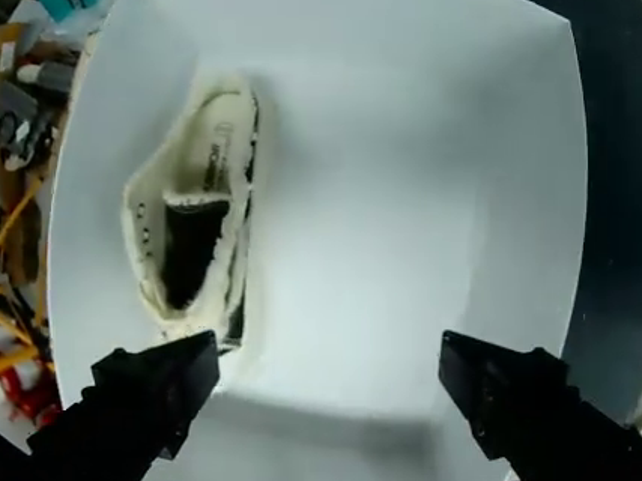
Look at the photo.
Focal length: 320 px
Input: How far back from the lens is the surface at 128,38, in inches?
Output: Close to 6.1 in.
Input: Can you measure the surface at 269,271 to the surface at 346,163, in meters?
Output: Around 0.112 m, point to point.
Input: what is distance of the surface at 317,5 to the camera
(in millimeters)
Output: The surface at 317,5 sits about 171 mm away.
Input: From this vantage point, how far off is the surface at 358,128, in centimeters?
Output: 26.1 cm.
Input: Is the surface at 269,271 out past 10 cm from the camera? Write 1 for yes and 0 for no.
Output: 1
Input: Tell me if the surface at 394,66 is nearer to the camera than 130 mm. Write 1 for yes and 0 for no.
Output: 0
